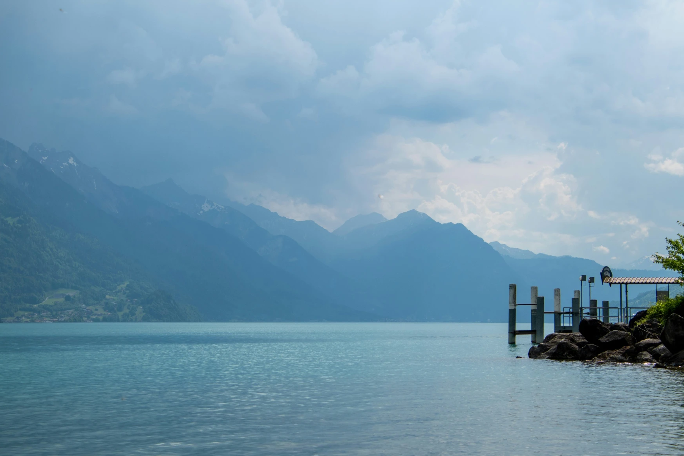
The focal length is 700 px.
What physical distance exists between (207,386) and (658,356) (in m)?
30.8

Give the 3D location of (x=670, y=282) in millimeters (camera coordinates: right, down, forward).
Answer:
(22725, 3780, 49908)

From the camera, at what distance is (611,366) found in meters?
50.9

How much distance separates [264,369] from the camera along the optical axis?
2222 inches

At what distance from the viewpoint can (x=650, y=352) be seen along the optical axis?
51013mm

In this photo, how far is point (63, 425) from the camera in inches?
1047

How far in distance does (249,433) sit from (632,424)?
1383 cm

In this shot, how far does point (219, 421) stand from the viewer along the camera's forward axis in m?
27.6

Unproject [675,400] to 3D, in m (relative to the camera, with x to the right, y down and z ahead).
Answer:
(14.91, 7.69, 32.47)

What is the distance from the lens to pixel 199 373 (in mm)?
52436

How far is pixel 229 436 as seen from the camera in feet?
78.7

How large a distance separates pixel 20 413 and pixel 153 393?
8729 millimetres

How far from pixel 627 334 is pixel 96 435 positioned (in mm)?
43451

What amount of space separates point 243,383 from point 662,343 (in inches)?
1156

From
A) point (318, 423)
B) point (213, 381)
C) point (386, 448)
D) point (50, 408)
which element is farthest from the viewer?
point (213, 381)

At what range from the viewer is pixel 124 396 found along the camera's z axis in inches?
1440

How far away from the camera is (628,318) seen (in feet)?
258

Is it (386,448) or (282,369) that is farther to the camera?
(282,369)

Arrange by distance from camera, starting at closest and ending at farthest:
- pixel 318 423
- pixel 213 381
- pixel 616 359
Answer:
pixel 318 423
pixel 213 381
pixel 616 359

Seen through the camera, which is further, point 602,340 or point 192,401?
point 602,340

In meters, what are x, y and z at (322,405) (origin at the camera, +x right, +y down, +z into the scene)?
(-0.91, 8.07, 32.47)

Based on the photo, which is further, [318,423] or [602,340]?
[602,340]

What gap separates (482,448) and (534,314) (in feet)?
183
